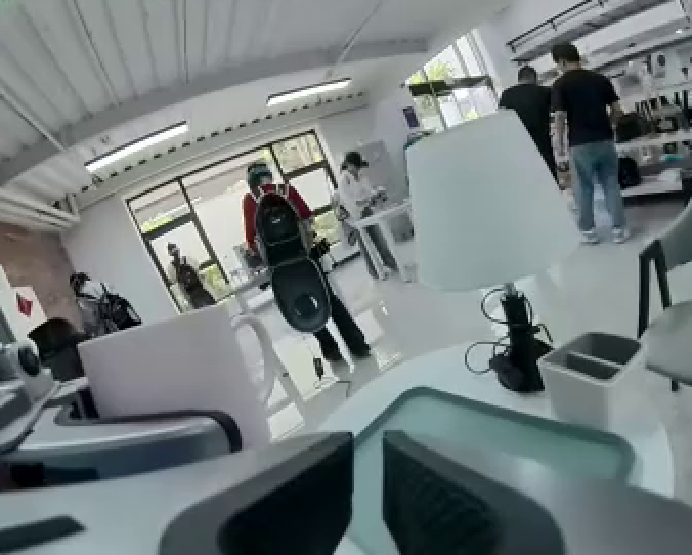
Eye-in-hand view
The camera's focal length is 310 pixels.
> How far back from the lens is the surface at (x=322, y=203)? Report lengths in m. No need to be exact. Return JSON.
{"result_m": 4.9}
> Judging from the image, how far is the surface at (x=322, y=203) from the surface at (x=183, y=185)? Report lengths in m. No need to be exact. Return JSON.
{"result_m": 2.2}
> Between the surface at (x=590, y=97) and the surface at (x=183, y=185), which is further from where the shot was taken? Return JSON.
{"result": "surface at (x=183, y=185)"}
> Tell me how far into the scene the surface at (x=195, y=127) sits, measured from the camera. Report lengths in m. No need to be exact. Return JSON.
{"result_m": 3.7}
